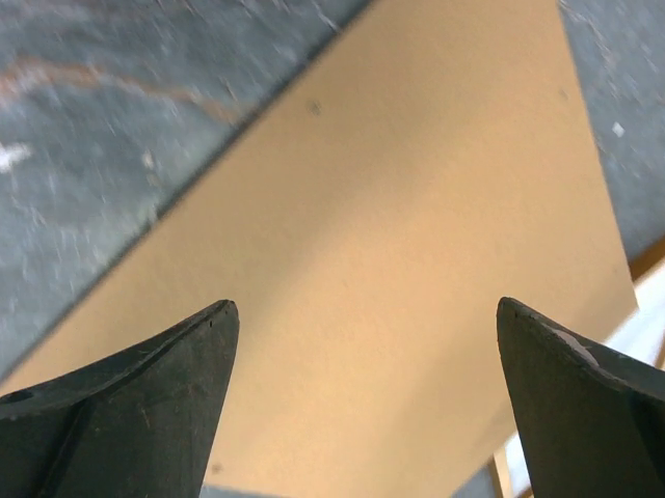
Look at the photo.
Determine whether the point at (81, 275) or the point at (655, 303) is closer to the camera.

point at (81, 275)

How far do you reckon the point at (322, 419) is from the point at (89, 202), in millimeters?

208

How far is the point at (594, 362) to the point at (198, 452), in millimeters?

97

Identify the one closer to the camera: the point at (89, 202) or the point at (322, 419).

point at (89, 202)

